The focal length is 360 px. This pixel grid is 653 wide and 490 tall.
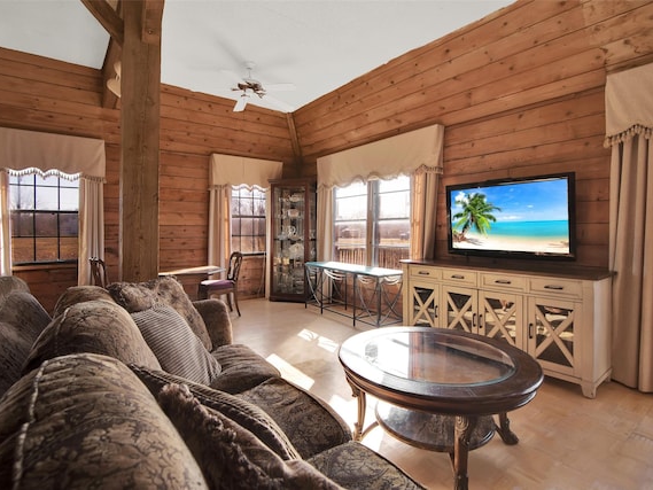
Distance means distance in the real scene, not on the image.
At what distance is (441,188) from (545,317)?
1.90m

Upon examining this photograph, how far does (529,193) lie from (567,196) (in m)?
0.31

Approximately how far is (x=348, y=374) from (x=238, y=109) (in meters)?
3.53

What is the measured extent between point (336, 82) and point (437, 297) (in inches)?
102

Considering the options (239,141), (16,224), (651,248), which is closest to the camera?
(651,248)

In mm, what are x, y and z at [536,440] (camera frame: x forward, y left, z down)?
(2045, -1210, 1122)

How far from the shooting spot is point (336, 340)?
155 inches

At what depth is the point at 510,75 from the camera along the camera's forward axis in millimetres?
3273

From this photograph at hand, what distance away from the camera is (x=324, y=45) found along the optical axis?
3301 mm

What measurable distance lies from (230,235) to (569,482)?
534 centimetres

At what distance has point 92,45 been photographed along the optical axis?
4.21 metres

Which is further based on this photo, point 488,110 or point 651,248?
point 488,110

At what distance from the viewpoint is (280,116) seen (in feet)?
19.9

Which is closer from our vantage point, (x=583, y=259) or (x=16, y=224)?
(x=583, y=259)

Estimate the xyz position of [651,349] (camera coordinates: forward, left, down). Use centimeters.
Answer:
(257, -238, 77)

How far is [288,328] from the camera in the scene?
439 cm

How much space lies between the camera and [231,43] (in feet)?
10.8

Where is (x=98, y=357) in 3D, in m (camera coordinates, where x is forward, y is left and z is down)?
(0.76, 0.46, 0.23)

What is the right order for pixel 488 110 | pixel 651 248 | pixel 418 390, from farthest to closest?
pixel 488 110
pixel 651 248
pixel 418 390

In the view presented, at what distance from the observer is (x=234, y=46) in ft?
11.0

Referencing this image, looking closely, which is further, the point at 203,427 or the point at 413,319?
the point at 413,319

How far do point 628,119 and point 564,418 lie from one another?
2228 millimetres

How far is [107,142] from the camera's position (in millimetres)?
5068
